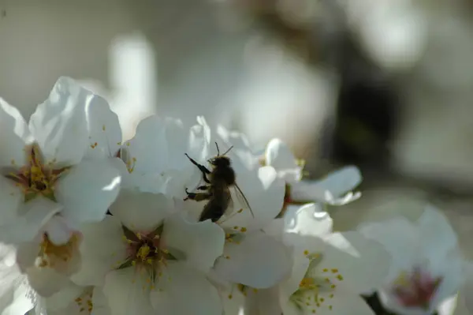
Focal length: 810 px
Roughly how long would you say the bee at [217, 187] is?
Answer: Around 14 mm, longest side.
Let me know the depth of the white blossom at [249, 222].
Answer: It's about 147 mm away.
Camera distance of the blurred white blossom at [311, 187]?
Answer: That's 174 mm.
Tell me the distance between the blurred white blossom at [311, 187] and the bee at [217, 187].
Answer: My estimate is 34 mm.
